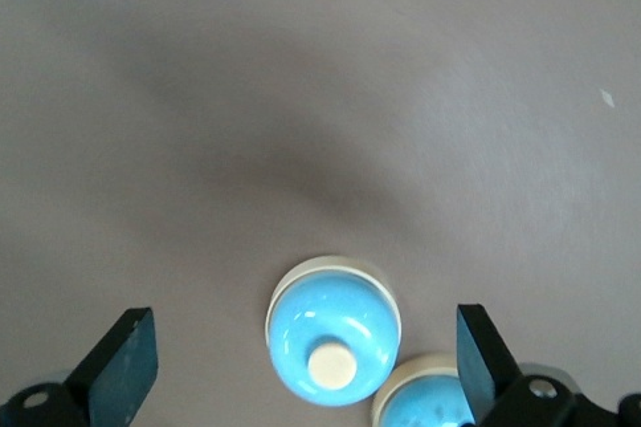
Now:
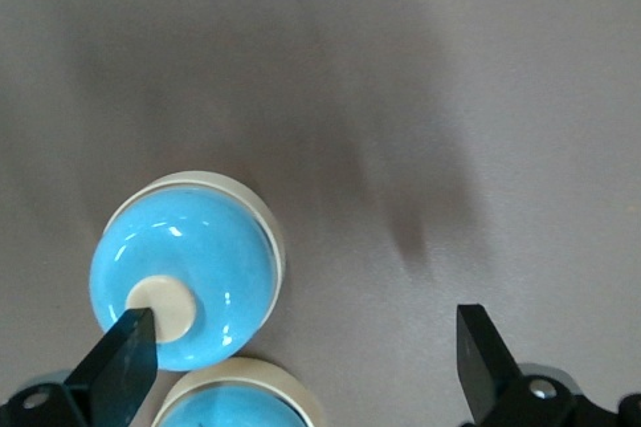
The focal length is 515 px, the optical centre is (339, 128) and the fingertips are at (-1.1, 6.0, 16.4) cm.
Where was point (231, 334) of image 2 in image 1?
[385, 353]
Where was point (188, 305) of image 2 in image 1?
[348, 352]
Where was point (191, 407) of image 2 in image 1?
[392, 411]
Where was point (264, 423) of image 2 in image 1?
[440, 396]
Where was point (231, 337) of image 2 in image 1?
[386, 355]
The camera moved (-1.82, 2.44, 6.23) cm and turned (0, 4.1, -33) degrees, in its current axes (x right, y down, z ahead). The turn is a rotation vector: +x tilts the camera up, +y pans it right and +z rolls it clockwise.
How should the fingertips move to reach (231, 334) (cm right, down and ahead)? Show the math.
Same point in image 1: (385, 353)
Lens distortion: small, but the shift is too small to rely on once the turn is undone
Depth ≈ 15.5 cm
Right of the camera = (x - centre x) × depth / focal length = (231 - 339) × 15.5 / 515 = -3.3 cm
Down from the camera = (y - centre y) × depth / focal length = (334 - 128) × 15.5 / 515 = 6.2 cm
Offset = (right, down, depth) - fingertips = (-3.3, 6.2, 15.5) - (-1.1, 6.0, 16.4) = (-2.2, 0.2, -0.9) cm
Between the fingers? maybe
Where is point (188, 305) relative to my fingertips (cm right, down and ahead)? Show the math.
Same point in image 1: (348, 352)
Lens distortion: small
Corrected for the turn = (348, 352) rotated by (0, -4.1, 33) degrees = (188, 312)
Disparity in y = 312 - 305 = 7 px, too small to triangulate
Depth ≈ 14.5 cm
Right of the camera = (x - centre x) × depth / focal length = (188 - 339) × 14.5 / 515 = -4.3 cm
Down from the camera = (y - centre y) × depth / focal length = (305 - 128) × 14.5 / 515 = 5.0 cm
Offset = (right, down, depth) - fingertips = (-4.3, 5.0, 14.5) - (-1.1, 6.0, 16.4) = (-3.2, -1.0, -1.9) cm
Between the fingers? maybe
